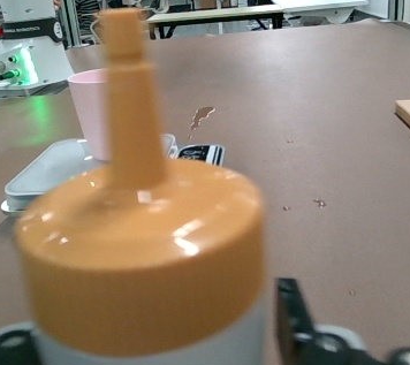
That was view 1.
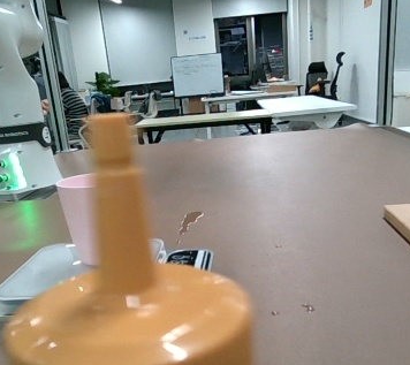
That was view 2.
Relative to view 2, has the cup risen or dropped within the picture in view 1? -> Risen.
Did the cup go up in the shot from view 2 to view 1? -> Yes.
